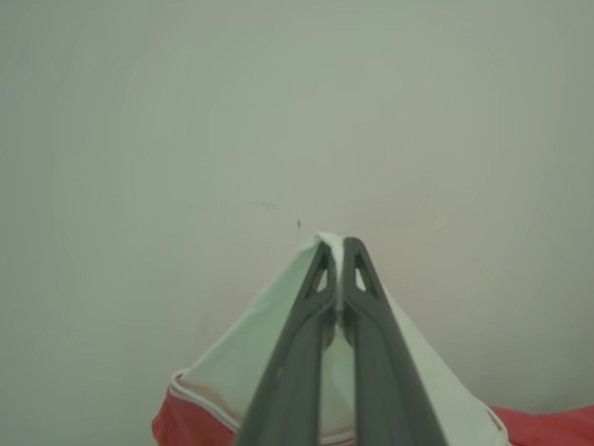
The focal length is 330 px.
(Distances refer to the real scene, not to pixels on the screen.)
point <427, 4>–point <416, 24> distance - 2.3 centimeters
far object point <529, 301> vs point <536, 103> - point <529, 301>
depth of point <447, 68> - 34.9 centimeters
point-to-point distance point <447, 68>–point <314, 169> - 18.5 centimeters
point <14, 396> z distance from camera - 33.1 centimeters
